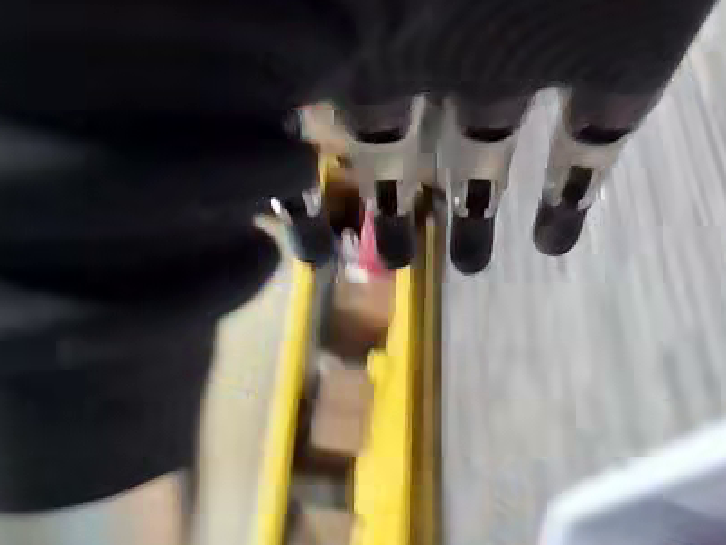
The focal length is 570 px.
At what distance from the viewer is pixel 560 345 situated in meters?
1.272

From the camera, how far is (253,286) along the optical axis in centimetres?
11.1

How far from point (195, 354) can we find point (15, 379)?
0.033 metres

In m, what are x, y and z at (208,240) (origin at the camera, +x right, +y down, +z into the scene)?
(-0.025, -0.005, 0.096)

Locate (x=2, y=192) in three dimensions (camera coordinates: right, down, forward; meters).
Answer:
(-0.046, -0.010, 0.078)

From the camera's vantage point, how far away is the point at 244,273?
0.331 feet

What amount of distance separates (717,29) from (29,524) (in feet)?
3.929

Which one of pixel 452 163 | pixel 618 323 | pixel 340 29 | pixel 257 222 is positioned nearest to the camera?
pixel 340 29

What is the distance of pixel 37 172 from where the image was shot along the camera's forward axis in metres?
0.078

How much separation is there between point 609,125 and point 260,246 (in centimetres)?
6.6

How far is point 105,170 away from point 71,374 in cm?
5.2

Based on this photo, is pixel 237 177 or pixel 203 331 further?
pixel 203 331

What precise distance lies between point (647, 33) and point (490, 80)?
0.022 m

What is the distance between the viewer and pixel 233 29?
0.062 m

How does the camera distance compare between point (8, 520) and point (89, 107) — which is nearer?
point (89, 107)

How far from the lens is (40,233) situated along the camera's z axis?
0.083 metres

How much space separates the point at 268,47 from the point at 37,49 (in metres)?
0.022

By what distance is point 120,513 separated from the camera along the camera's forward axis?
0.170m

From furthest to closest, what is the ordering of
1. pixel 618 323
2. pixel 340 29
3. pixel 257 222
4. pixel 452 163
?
pixel 618 323, pixel 452 163, pixel 257 222, pixel 340 29

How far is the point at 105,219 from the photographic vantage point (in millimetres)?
85

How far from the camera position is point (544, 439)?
4.159ft

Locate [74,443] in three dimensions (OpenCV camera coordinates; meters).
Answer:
(-0.062, 0.037, 0.125)

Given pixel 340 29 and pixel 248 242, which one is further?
pixel 248 242
